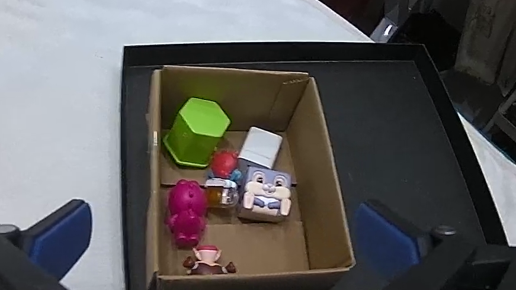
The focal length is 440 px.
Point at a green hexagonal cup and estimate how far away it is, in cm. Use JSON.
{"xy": [198, 132], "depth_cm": 42.4}
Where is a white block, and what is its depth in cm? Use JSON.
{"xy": [260, 148], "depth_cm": 46.7}
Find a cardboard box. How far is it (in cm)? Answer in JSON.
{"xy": [326, 179], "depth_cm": 39.2}
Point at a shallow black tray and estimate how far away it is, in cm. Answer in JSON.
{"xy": [403, 132], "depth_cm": 54.2}
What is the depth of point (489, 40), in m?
0.801
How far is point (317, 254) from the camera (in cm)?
39.4
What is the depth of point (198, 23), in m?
0.631
